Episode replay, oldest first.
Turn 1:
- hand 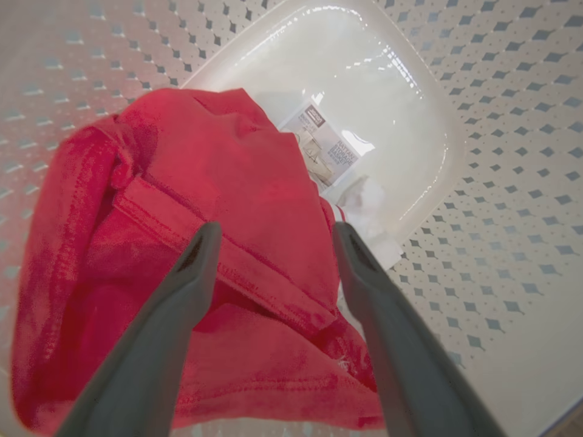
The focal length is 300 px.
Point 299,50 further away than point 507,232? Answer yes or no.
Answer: yes
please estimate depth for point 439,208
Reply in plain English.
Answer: The range from the camera to point 439,208 is 21 cm.
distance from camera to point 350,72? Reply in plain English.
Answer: The range from the camera to point 350,72 is 21 cm.
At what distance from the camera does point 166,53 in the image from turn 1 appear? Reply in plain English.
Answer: The distance from the camera to point 166,53 in the image from turn 1 is 17 cm.
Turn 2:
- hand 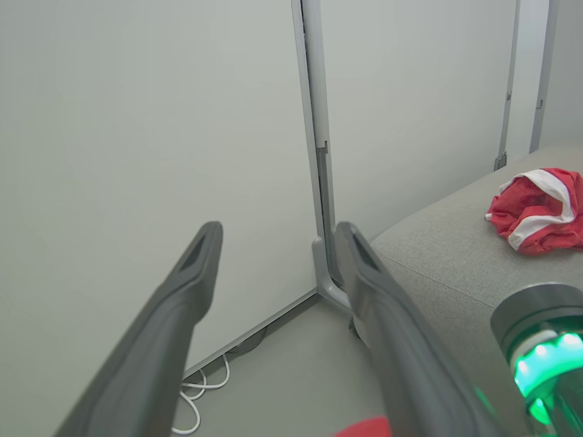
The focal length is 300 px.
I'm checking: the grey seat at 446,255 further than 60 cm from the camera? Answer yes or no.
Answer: no
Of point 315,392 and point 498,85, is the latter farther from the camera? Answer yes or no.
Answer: yes
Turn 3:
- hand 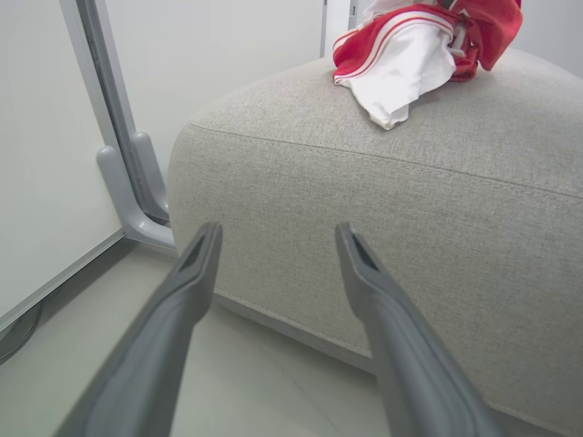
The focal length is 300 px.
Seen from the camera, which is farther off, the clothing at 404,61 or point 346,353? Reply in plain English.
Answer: In this photo, of the clothing at 404,61 and point 346,353, the more distant one is point 346,353.
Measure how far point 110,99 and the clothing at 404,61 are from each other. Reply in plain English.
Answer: The direct distance between point 110,99 and the clothing at 404,61 works out to 49 cm.
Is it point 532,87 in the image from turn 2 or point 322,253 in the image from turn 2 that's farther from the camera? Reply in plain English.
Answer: In terms of distance to the camera, between point 532,87 in the image from turn 2 and point 322,253 in the image from turn 2 the larger belongs to point 532,87 in the image from turn 2.
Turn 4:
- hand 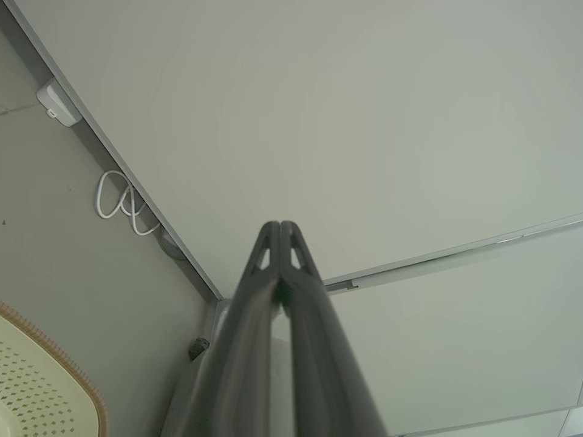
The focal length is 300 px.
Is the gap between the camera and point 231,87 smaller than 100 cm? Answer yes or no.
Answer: yes
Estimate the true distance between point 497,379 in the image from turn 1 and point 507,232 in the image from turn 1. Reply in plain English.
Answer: Between point 497,379 in the image from turn 1 and point 507,232 in the image from turn 1, the distance is 8 cm.
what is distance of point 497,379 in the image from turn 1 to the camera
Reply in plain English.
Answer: The camera sees point 497,379 in the image from turn 1 at a depth of 12 cm.
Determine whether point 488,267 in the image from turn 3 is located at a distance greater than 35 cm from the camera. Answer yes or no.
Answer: no
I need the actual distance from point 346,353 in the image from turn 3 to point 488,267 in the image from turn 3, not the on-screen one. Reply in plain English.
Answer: Straight-line distance, point 346,353 in the image from turn 3 to point 488,267 in the image from turn 3: 21 cm.
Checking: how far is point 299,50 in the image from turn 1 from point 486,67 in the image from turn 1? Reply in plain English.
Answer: In the real scene, point 299,50 in the image from turn 1 and point 486,67 in the image from turn 1 are separated by 12 cm, point to point.
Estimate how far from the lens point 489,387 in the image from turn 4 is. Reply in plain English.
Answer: Point 489,387 in the image from turn 4 is at a depth of 124 cm.
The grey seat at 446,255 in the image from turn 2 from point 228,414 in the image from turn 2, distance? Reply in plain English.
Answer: In the real scene, the grey seat at 446,255 in the image from turn 2 and point 228,414 in the image from turn 2 are separated by 58 cm, point to point.
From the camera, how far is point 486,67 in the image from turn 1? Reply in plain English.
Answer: From the lens, point 486,67 in the image from turn 1 is about 18 cm away.
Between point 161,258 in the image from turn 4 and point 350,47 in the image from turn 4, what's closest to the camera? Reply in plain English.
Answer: Measured from the camera, the closer of point 161,258 in the image from turn 4 and point 350,47 in the image from turn 4 is point 350,47 in the image from turn 4.
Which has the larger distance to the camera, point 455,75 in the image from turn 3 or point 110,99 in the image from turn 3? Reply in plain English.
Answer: Of point 455,75 in the image from turn 3 and point 110,99 in the image from turn 3, the one sitting further away is point 110,99 in the image from turn 3.
